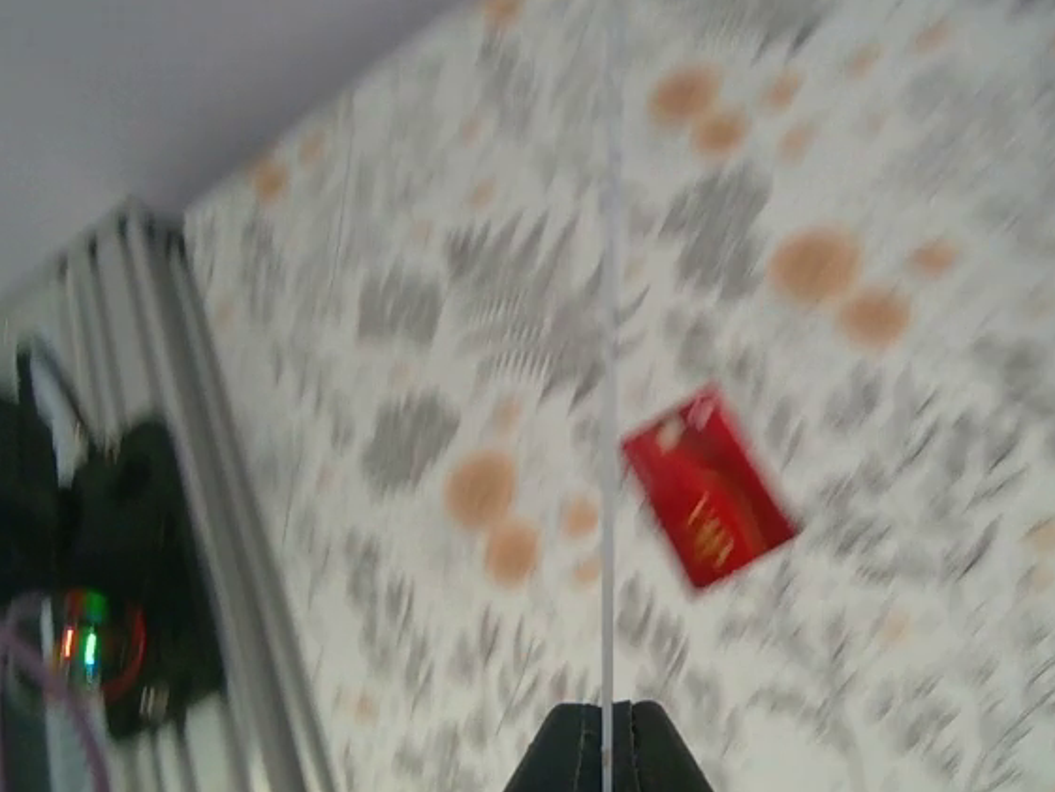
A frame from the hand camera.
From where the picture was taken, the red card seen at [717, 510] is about 14.0 inches away.
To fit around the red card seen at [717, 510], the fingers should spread 1.9 inches.
